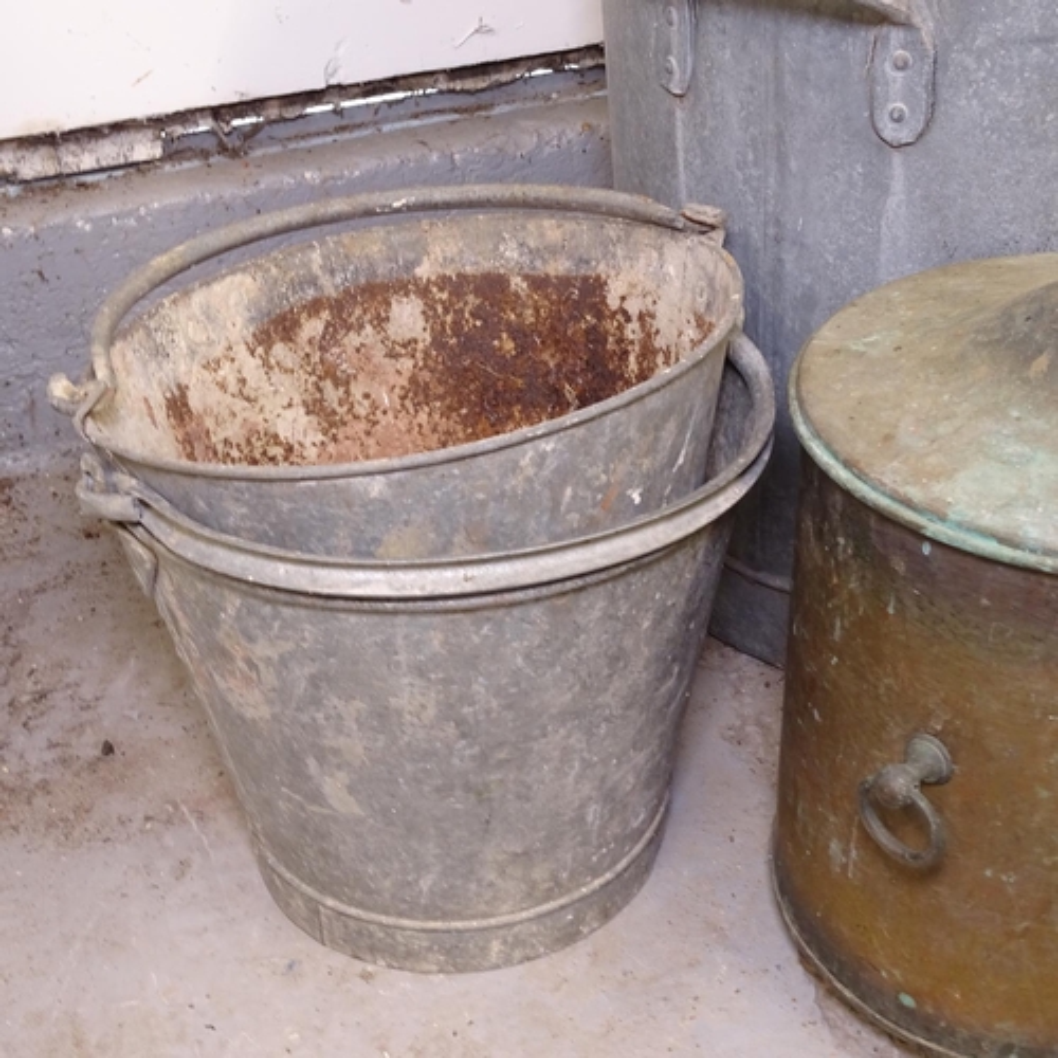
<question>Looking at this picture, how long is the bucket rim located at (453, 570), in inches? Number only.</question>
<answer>11.4</answer>
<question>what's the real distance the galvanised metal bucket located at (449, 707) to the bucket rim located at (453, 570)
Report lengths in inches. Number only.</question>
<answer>3.4</answer>
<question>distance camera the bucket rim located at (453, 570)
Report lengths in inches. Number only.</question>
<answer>36.2</answer>
